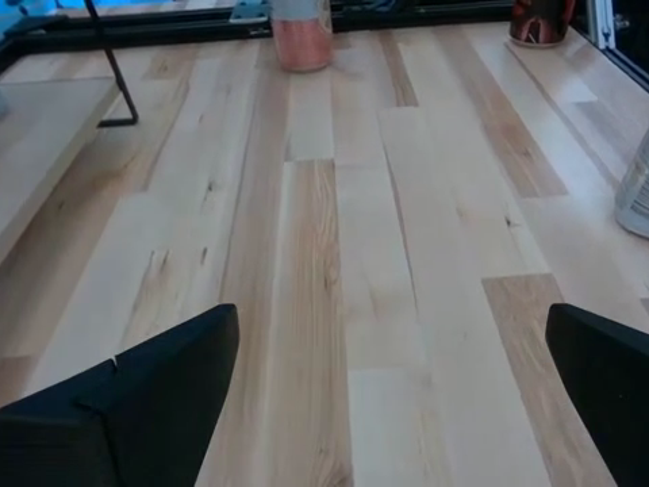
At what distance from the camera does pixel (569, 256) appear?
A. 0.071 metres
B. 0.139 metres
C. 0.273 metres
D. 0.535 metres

C

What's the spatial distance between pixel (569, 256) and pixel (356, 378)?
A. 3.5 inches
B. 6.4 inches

B

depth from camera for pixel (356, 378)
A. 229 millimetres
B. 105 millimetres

A

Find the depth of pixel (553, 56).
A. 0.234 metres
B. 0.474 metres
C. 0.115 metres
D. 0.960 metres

B

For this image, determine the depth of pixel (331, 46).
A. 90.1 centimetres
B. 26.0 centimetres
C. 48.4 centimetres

C

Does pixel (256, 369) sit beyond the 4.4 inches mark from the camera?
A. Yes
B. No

A

